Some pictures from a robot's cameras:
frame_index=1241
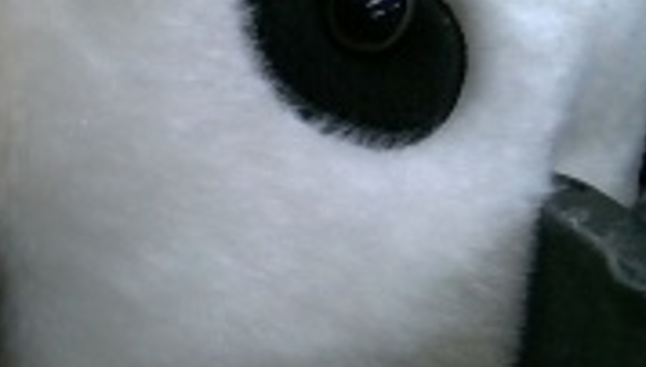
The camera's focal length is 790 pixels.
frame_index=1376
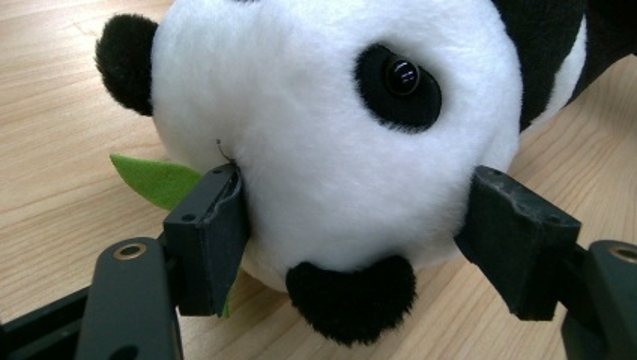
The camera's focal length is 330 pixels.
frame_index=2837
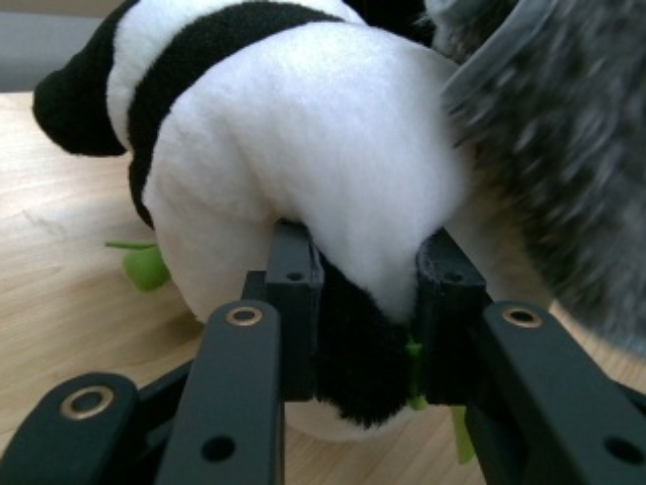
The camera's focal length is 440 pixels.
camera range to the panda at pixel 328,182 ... 8.3 centimetres
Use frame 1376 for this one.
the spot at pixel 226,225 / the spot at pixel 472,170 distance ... 6.0 centimetres
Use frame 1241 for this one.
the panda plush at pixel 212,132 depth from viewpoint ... 7.1 centimetres
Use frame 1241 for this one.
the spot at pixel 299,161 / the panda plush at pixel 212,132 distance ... 0.9 centimetres
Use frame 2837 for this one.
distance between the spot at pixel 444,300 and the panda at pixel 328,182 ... 3.0 centimetres
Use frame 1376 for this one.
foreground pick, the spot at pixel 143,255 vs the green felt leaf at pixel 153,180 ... the spot at pixel 143,255
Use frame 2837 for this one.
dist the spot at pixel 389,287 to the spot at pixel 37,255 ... 20.4 centimetres
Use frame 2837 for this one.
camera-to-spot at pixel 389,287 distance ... 8.7 centimetres
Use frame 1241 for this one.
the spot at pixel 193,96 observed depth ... 7.0 centimetres
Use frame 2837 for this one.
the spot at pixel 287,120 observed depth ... 8.2 centimetres
